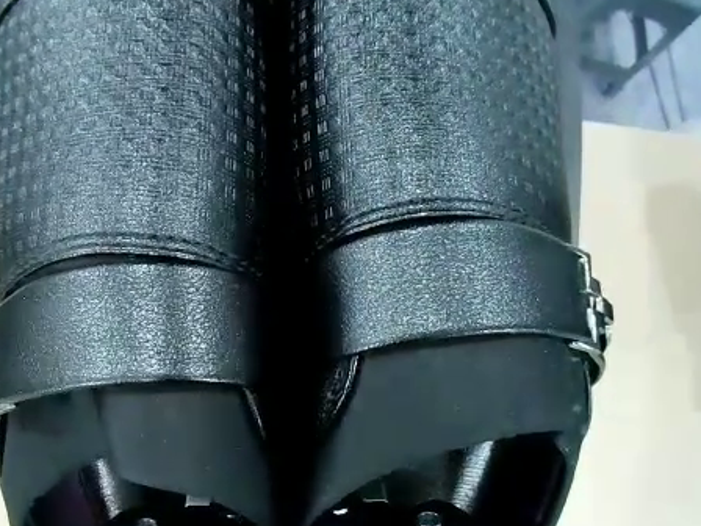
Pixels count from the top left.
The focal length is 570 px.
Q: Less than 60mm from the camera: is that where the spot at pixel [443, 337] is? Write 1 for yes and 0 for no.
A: 0
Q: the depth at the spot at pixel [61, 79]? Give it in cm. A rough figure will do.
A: 10cm
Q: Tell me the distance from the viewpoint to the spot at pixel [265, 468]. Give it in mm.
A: 98mm
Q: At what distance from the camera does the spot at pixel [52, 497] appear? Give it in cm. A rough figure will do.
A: 9cm
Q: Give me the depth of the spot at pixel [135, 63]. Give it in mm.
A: 99mm
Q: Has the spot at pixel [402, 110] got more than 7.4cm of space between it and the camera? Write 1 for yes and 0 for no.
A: 1
